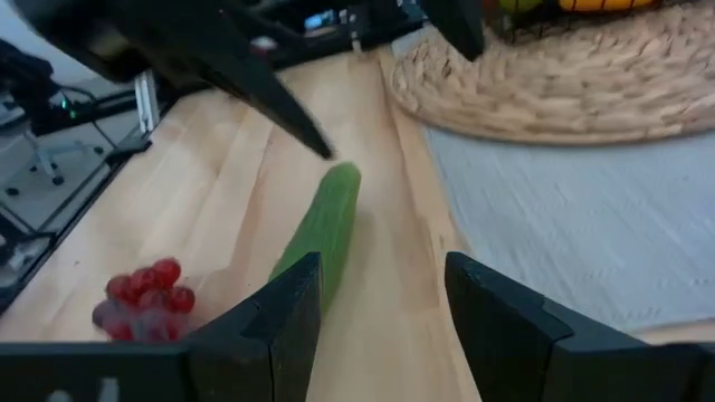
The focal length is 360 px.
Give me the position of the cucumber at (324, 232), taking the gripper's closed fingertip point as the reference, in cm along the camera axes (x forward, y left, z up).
10.8, 2.9, 0.1

